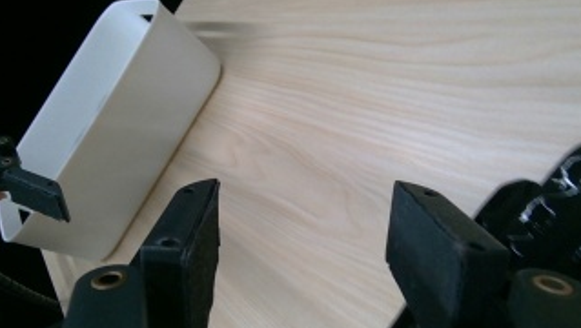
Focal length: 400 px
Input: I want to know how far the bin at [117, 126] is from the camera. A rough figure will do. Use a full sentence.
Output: The bin at [117, 126] sits 14 inches from the camera.
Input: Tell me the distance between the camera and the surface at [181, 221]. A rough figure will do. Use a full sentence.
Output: The estimated depth of the surface at [181, 221] from the camera is 3 inches.
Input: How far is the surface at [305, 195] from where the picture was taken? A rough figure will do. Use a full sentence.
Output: Seen from the camera, the surface at [305, 195] lies at a depth of 11 inches.
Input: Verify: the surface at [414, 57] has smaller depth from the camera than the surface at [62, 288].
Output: yes
